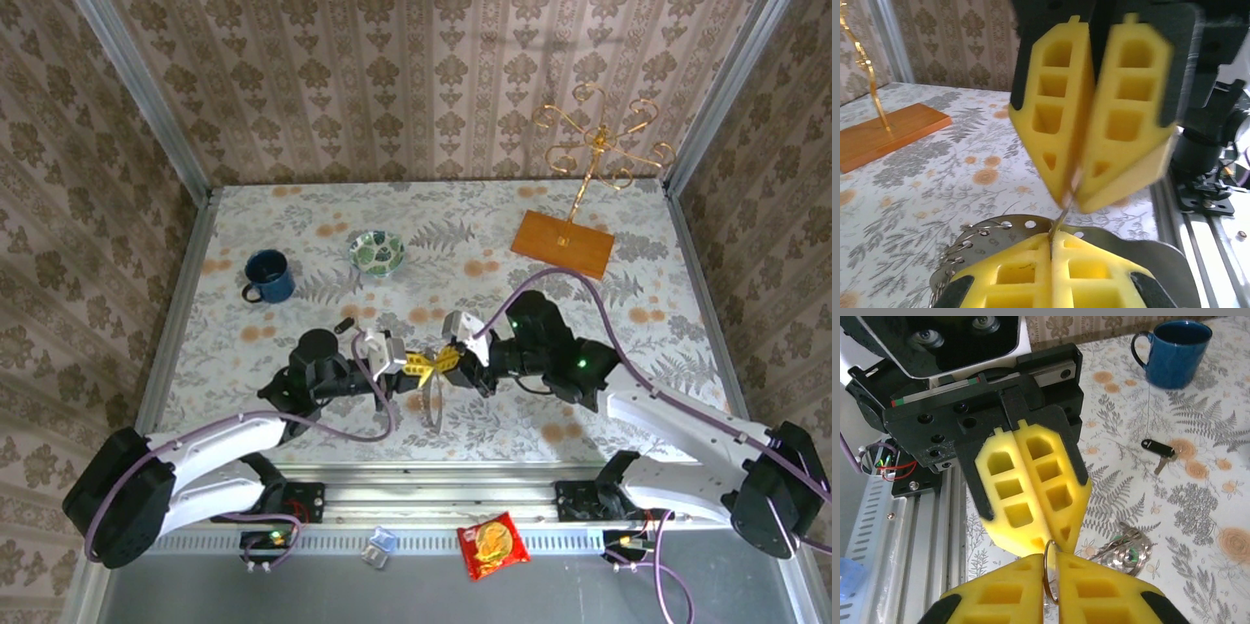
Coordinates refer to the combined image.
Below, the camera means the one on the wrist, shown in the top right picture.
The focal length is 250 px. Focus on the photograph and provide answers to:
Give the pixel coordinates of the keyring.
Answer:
[994,230]

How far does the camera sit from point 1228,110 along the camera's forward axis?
30.6 centimetres

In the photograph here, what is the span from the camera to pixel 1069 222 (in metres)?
0.325

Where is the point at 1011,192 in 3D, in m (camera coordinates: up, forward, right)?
(-0.056, 0.370, -0.053)

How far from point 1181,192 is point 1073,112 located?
0.342m

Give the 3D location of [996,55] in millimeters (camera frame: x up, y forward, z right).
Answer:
(273, 691, -141)

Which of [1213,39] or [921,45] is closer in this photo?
[1213,39]

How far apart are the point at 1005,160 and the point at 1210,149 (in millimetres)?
317

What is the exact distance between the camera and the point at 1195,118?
0.336 metres

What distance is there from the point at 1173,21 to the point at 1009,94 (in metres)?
0.619

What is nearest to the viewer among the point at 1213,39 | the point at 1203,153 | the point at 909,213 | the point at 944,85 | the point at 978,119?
the point at 1213,39

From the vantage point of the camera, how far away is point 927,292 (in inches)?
9.84

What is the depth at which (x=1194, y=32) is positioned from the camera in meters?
0.073

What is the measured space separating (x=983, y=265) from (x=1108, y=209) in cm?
29.8

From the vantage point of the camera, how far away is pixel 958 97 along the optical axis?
25.74 inches

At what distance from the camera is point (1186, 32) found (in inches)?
2.90

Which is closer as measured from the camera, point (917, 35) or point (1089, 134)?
point (1089, 134)

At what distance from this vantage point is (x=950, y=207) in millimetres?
344
